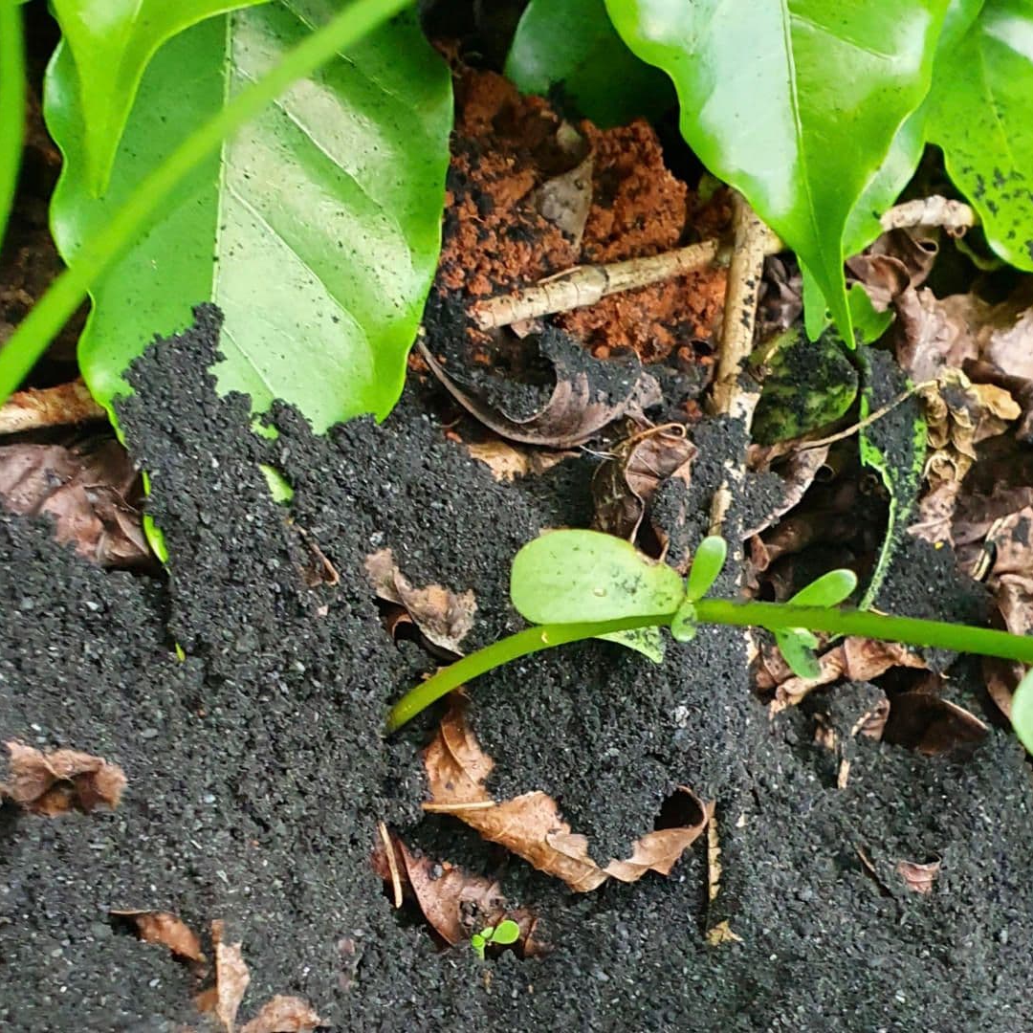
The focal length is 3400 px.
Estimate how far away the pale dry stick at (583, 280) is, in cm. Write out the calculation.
Edges: (471, 318), (722, 246)
Actual span: about 4.4 cm
Apparent span = sqrt((722 - 471)^2 + (318 - 246)^2) = 261 px
Depth = focal length * actual span / apparent span = 3400 * 4.4 / 261 = 57.3 cm
